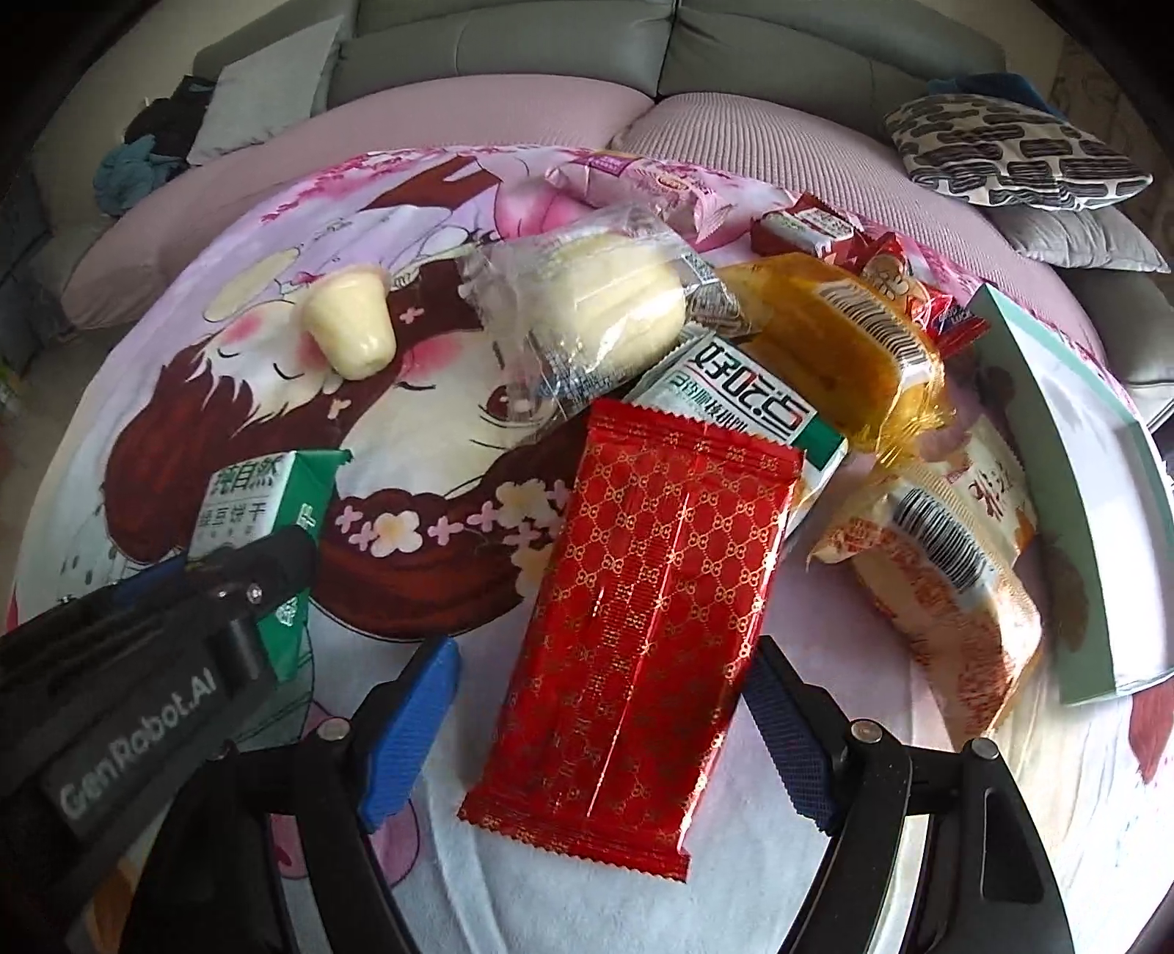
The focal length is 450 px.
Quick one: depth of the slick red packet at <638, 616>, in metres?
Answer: 0.105 m
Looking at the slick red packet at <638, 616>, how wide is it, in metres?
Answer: 0.053 m
